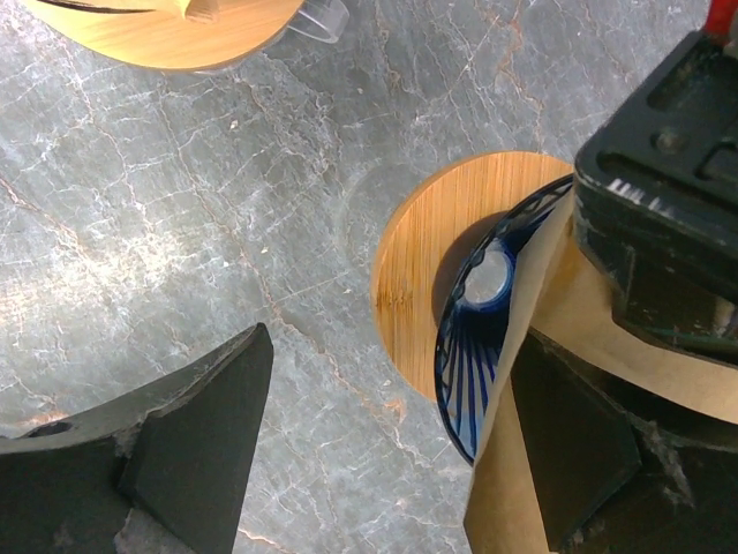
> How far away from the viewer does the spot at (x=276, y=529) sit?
35.3 centimetres
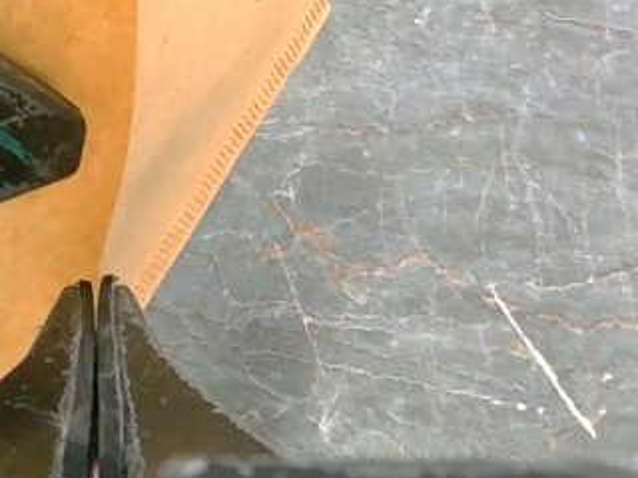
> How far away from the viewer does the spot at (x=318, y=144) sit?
40.0 centimetres
